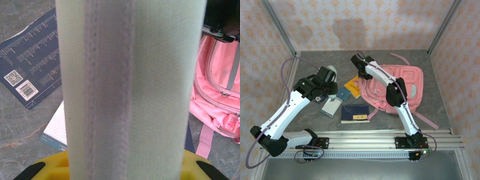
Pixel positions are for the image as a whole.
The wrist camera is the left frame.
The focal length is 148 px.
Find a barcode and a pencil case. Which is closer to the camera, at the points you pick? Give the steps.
Barcode: at (27, 90), depth ≈ 29.6 cm
Pencil case: at (131, 90), depth ≈ 4.8 cm
Comparison: 4.8 < 29.6
Closer to the camera: pencil case
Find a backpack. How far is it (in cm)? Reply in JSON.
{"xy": [217, 93], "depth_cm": 31.5}
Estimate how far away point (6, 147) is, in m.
0.289
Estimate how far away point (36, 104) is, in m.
0.302
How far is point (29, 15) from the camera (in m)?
0.319
